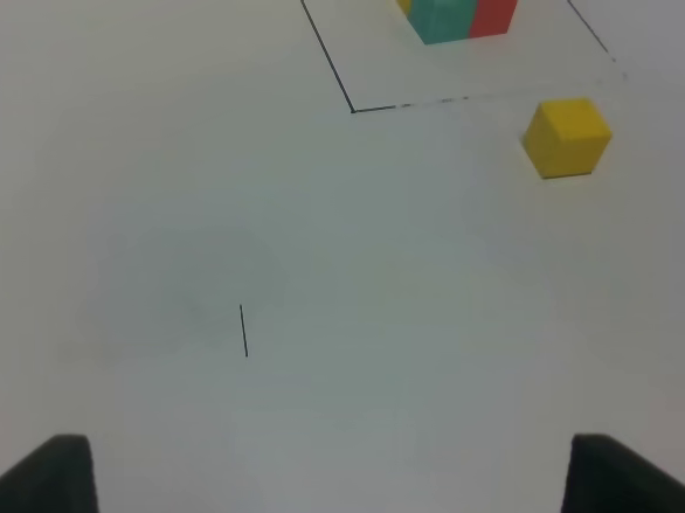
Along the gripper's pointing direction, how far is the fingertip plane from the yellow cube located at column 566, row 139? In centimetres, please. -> around 37.7 centimeters
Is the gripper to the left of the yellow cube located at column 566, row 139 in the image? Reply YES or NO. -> YES
